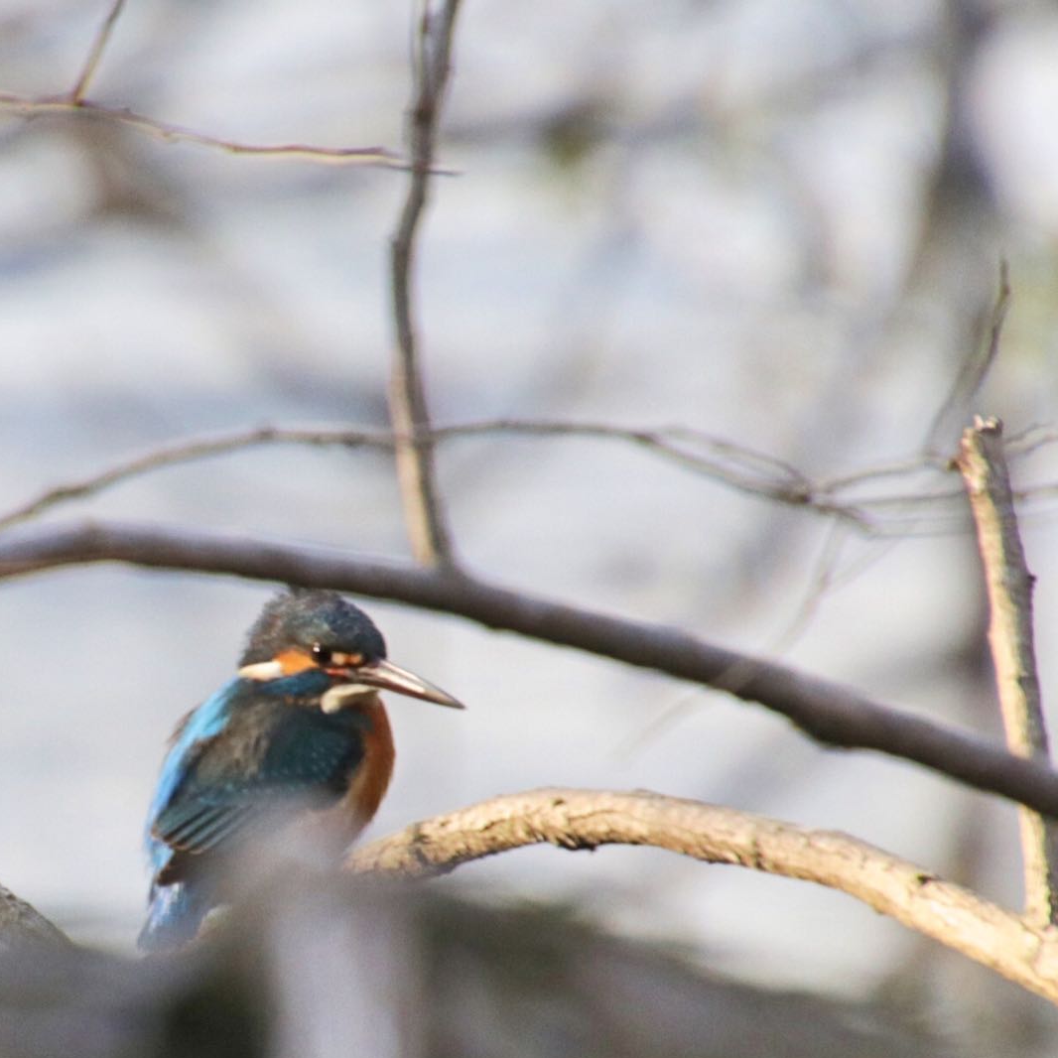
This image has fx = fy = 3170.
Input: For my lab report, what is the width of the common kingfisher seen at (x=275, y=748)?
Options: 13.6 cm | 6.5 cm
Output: 6.5 cm
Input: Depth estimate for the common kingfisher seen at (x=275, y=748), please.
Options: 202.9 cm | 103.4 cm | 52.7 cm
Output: 103.4 cm
